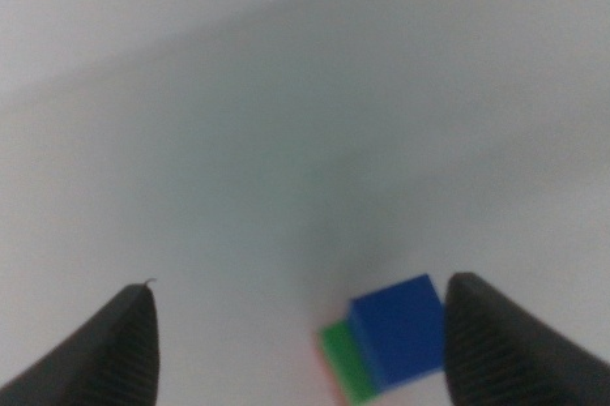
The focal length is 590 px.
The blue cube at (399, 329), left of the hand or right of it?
The blue cube at (399, 329)? right.

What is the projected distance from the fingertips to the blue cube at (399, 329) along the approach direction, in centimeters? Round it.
Approx. 17 cm.

